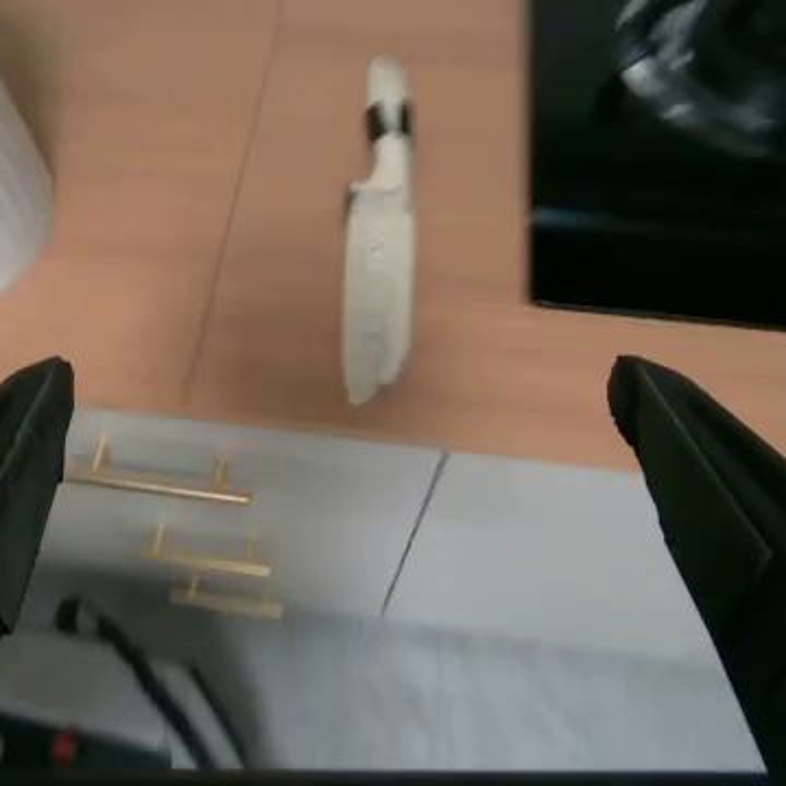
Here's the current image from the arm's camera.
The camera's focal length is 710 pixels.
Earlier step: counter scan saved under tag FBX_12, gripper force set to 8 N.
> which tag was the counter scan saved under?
FBX_12
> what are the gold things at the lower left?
drawer handles
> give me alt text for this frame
A blurry wrist-camera view looking down at a kitchen counter, with dark gripper fingers at both sides.
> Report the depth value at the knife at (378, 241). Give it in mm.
431 mm
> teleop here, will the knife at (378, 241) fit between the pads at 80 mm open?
yes
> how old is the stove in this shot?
can't tell from the photo
